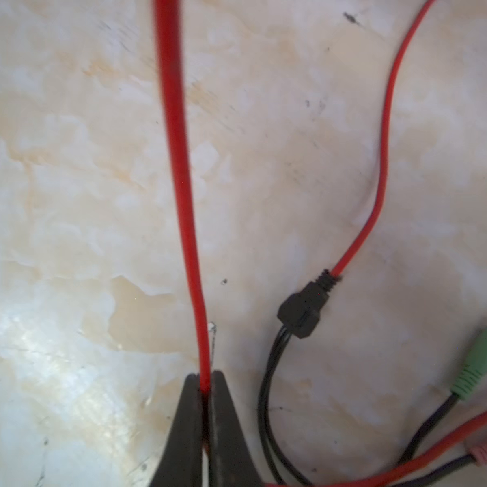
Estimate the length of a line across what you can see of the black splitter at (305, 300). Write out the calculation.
Actual size ≈ 3.1 cm
Edge pixels: (289, 332), (321, 272)
Size in pixels = √((321 - 289)² + (332 - 272)²) = 68 px
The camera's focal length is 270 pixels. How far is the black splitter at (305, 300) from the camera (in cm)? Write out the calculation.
Distance from the camera = focal length · actual size / size in pixels = 270 · 3.1 / 68 = 12.3 cm
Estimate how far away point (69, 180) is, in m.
0.139
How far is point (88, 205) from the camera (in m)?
0.136
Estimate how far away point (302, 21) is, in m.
0.157
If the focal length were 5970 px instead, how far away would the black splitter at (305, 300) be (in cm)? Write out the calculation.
Distance from the camera = focal length · actual size / size in pixels = 5970 · 3.1 / 68 = 272.2 cm
